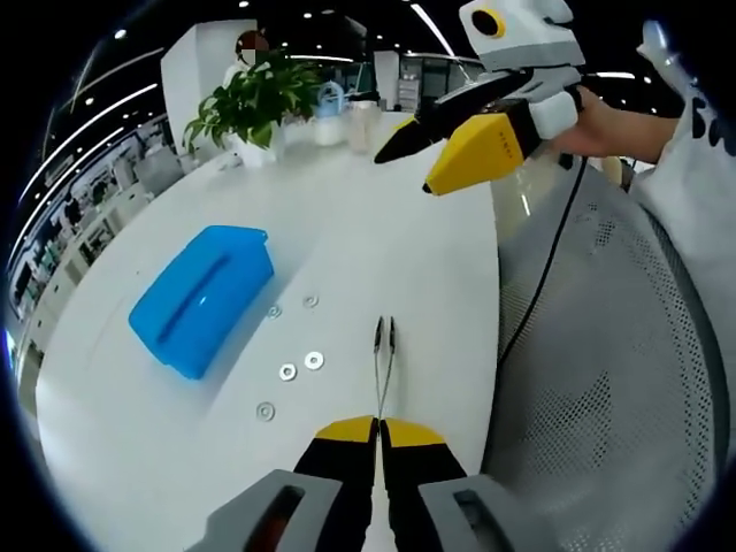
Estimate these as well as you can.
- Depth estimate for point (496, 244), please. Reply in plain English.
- Depth: 292 mm.
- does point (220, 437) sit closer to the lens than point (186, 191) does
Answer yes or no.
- Yes.
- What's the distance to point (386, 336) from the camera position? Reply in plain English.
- It's 210 mm away.
